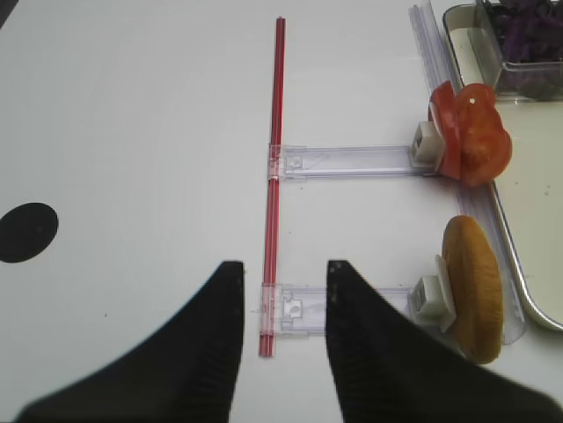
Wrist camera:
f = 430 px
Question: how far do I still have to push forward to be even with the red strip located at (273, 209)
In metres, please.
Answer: About 0.248 m.

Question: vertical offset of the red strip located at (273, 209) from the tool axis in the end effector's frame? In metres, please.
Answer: Down by 0.084 m.

